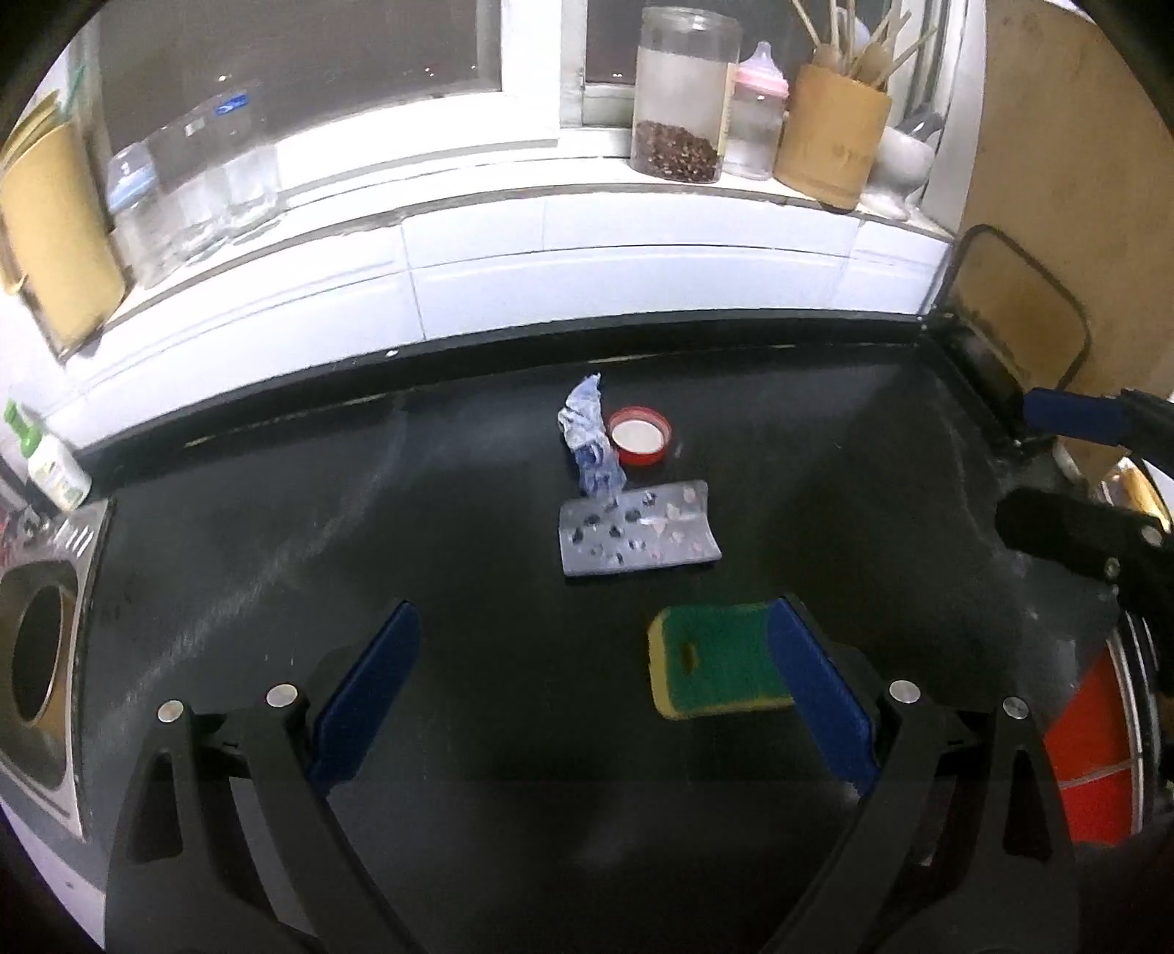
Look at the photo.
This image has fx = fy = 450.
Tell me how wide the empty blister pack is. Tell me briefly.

About 2.3 inches.

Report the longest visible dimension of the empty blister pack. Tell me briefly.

Looks like 4.2 inches.

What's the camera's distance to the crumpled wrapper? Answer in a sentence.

It's roughly 13.1 inches from the lens.

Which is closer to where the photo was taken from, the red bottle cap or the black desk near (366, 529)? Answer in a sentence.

The black desk is nearer the lens.

